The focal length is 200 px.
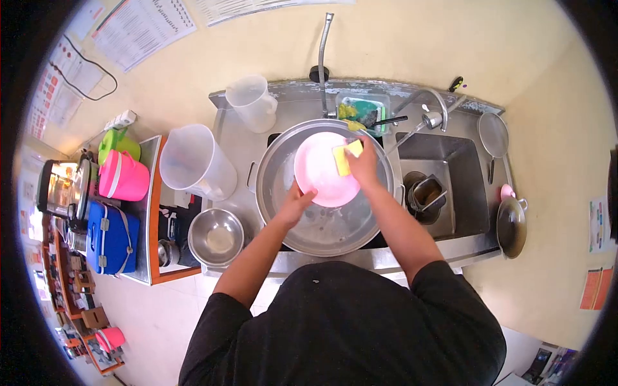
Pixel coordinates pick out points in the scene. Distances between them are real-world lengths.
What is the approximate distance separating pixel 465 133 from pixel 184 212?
209.3cm

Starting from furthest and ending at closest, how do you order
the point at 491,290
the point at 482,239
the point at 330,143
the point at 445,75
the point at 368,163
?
1. the point at 491,290
2. the point at 482,239
3. the point at 445,75
4. the point at 330,143
5. the point at 368,163

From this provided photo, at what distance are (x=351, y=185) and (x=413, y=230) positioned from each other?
0.701ft

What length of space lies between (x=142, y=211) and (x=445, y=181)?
5.463 feet

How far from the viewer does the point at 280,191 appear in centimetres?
81.7

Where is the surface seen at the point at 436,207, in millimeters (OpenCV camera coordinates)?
(552, 72, 862)

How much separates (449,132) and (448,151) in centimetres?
25.0

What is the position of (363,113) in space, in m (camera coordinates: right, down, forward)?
(0.163, -0.326, 0.755)

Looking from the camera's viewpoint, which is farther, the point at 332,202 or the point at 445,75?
the point at 445,75

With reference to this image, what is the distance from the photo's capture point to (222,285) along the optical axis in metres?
0.343

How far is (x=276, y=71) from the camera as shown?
66.0 centimetres

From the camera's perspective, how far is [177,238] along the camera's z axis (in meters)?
1.304

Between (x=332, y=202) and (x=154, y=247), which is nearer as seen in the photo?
(x=332, y=202)

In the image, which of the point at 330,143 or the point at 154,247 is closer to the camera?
the point at 330,143

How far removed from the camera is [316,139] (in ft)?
1.756

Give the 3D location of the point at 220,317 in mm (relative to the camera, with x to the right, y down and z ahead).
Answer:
(-180, 217, 260)

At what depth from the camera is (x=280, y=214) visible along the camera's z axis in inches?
17.50

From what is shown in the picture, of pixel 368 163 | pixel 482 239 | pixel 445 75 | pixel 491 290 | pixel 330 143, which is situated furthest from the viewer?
pixel 491 290

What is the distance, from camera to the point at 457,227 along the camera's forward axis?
3.033 feet

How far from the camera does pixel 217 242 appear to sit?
0.640 metres

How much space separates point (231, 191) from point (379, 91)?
0.702m

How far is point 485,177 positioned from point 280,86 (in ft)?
3.329

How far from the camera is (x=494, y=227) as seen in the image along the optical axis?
2.286 feet
